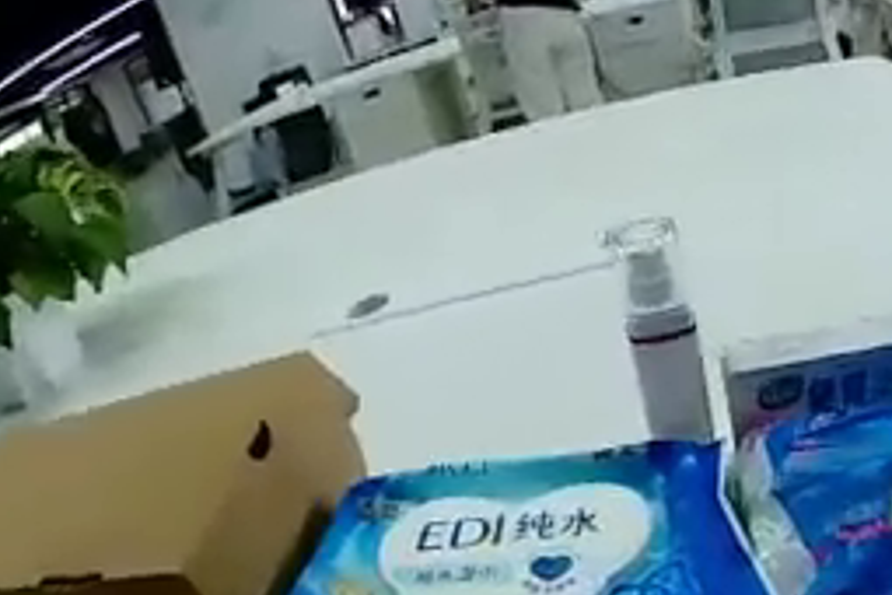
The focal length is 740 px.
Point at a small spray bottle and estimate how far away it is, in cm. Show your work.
Location: (659, 316)
Edge pixels: (637, 220), (684, 439)
Size in the image = √((684 − 637)² + (439 − 220)²) = 224 px
Physical size ≈ 9.1 cm
Distance = focal length × physical size / size in the image = 740 × 9.1 / 224 = 30.1 cm
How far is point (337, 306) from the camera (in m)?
0.662
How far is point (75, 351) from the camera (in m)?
0.807
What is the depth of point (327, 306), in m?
0.669
